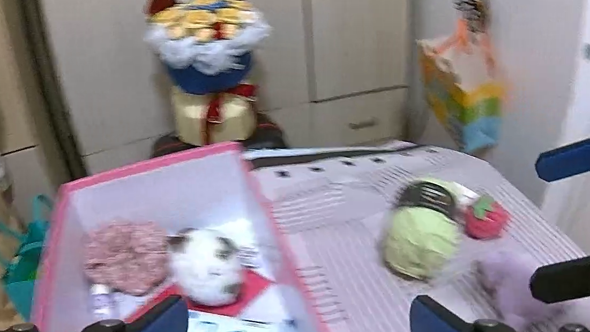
If this photo were printed as a transparency, would the green plush ball appear on the left or right when viewed face-up? right
If this image were rotated a full 360 degrees, on which side of the red strawberry toy at (486, 220) would the fluffy white toy at (207, 271) be, right or left? left
Which side of the green plush ball would I tap, left or right as seen in the image, to move it closer to the fluffy white toy at (207, 271)? right
Printing this photo line by line beginning at the top, would the red strawberry toy at (486, 220) start printing later than the fluffy white toy at (207, 271)? no
